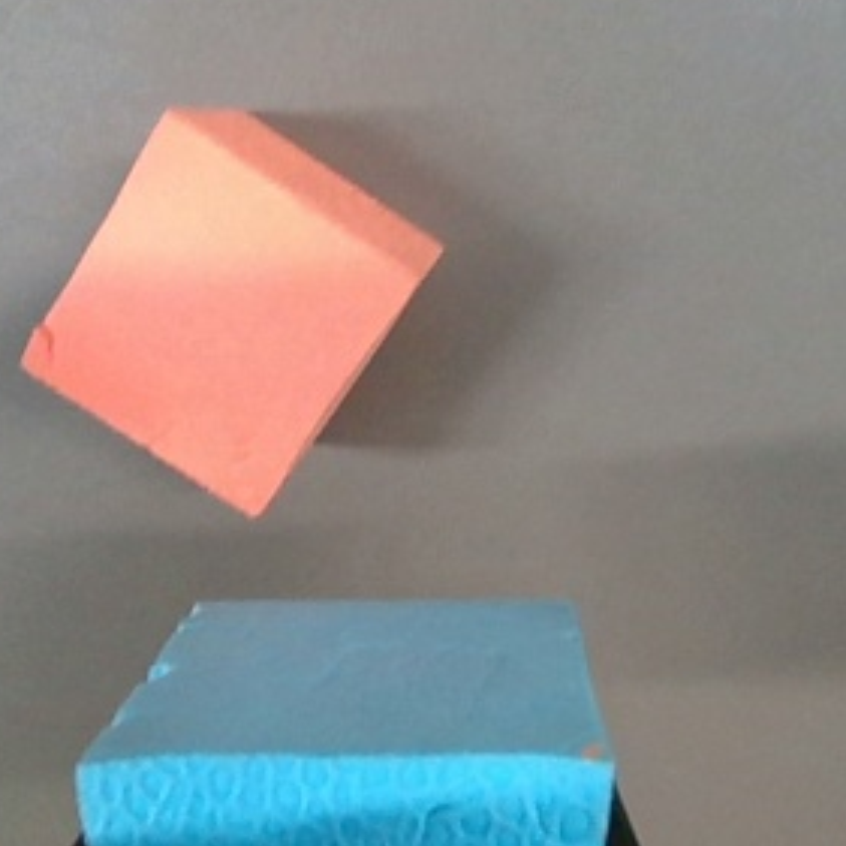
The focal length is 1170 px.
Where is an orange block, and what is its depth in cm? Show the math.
Position in the image: (239, 284)
Opposite edges: (107, 222), (350, 384)
Apparent span = sqrt((350 - 107)^2 + (384 - 222)^2) = 292 px
Actual span ≈ 5.7 cm
Distance from the camera = focal length * actual span / apparent span = 1170 * 5.7 / 292 = 22.8 cm
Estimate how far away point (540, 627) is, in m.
0.16
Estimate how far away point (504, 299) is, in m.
0.28
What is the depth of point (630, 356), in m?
0.28
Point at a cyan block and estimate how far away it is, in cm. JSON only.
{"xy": [347, 802], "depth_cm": 12.1}
